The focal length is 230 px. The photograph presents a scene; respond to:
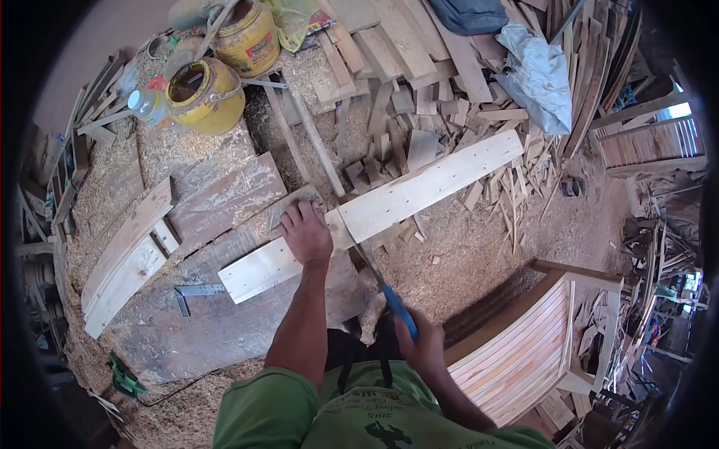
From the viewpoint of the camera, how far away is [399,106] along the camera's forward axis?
33.65 inches

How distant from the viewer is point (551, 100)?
0.586m

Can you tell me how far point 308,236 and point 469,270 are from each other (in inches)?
48.59

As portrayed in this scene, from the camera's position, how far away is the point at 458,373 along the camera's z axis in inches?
41.14

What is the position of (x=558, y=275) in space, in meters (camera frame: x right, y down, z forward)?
(1.304, 0.307, 1.132)

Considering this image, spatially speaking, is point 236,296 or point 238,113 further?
point 236,296

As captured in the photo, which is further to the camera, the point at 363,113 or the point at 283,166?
the point at 363,113

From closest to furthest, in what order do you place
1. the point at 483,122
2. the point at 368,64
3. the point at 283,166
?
1. the point at 368,64
2. the point at 283,166
3. the point at 483,122

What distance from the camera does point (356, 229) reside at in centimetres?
53.5

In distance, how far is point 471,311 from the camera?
1451 mm

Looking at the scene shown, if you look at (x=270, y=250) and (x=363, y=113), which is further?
(x=363, y=113)

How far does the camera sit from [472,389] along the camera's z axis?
1093mm

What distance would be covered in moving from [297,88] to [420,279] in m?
1.175

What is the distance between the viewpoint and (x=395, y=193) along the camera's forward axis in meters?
0.546

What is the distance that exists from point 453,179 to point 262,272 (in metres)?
0.532

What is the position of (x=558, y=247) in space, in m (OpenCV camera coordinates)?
(1.637, 0.149, 1.440)

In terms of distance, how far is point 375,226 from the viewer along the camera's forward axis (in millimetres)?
541

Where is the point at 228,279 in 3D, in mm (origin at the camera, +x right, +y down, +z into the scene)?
(-346, 124, 494)

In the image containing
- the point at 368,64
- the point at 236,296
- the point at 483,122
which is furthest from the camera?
the point at 483,122

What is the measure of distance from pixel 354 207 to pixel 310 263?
0.539 feet

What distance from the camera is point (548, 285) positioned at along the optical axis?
3.813 feet

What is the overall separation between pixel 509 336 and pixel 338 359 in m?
1.034

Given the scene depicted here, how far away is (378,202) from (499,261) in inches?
51.19
